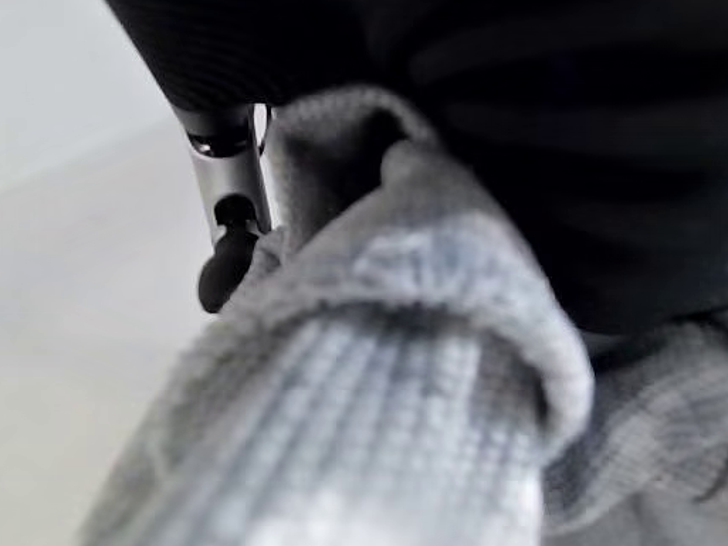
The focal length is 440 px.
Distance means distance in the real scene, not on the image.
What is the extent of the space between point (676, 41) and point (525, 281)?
0.095ft

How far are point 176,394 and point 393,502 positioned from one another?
0.030 m

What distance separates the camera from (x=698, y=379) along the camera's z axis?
0.077 m

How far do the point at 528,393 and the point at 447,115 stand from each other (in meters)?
0.042

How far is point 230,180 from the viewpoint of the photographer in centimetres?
14.1

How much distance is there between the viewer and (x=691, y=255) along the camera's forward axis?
6.5cm

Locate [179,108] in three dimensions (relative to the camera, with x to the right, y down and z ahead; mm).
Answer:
(-41, -36, 99)

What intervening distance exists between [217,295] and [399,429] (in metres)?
0.095

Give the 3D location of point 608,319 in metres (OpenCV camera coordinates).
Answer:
(0.040, 0.008, 0.075)

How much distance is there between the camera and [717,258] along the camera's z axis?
0.066 meters

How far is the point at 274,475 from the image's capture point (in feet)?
0.150

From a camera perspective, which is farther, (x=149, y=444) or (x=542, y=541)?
(x=542, y=541)

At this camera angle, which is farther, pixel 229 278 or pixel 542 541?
pixel 229 278

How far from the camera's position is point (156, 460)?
5.1 cm

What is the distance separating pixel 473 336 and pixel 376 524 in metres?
0.027

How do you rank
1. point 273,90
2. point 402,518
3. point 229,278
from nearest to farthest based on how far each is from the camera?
1. point 402,518
2. point 273,90
3. point 229,278

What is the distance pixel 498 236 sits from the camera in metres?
0.062

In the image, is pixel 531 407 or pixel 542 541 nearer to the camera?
pixel 531 407

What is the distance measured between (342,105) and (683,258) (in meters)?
0.056

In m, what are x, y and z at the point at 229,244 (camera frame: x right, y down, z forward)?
(-0.043, -0.009, 0.141)

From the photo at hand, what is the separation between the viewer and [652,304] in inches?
2.85

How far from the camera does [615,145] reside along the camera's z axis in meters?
0.056

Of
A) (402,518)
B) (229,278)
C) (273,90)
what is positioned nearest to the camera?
(402,518)
